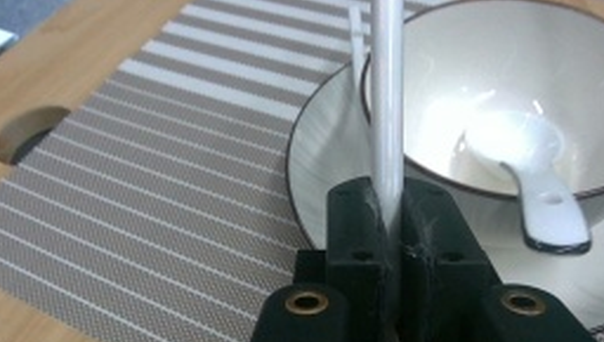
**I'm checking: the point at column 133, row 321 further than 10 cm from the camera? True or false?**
True.

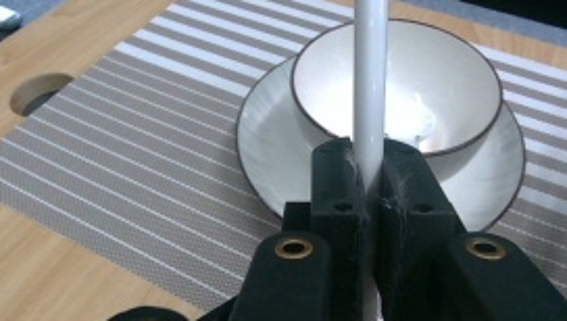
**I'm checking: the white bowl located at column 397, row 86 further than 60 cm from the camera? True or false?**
False.

